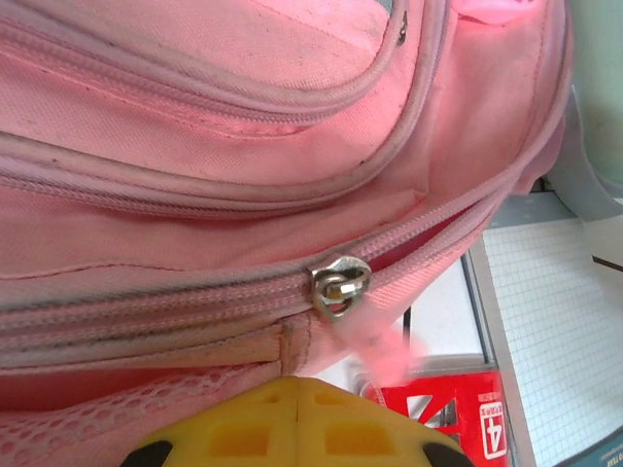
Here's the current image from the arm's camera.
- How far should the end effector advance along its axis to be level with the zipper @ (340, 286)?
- The zipper @ (340, 286) is 0.9cm ahead.
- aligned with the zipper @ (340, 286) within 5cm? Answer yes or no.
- Yes.
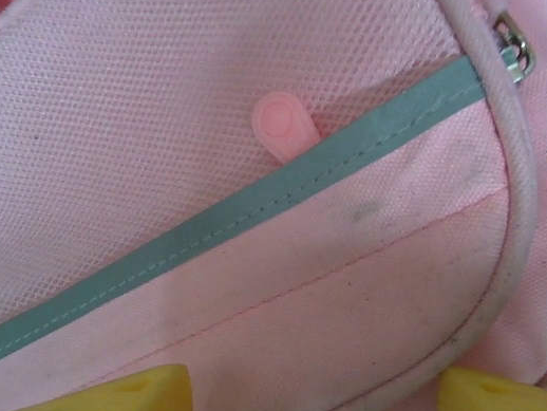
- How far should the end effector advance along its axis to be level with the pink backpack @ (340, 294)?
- The pink backpack @ (340, 294) is 0.7cm ahead.
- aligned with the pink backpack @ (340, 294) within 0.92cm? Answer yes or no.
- No.
